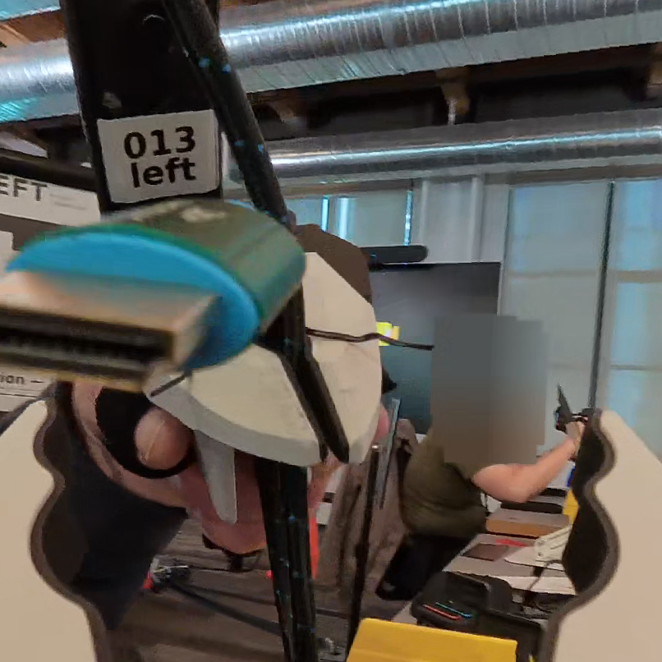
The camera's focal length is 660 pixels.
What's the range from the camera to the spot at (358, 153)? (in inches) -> Estimated at 195.3in.
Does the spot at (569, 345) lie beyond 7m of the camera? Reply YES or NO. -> NO.
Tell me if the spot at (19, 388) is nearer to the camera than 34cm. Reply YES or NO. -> NO.
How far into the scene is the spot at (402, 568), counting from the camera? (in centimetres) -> About 218.2cm.
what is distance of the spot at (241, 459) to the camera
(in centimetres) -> The camera is 19.8cm from the spot at (241, 459).
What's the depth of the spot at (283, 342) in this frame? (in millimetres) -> It's 145mm away.
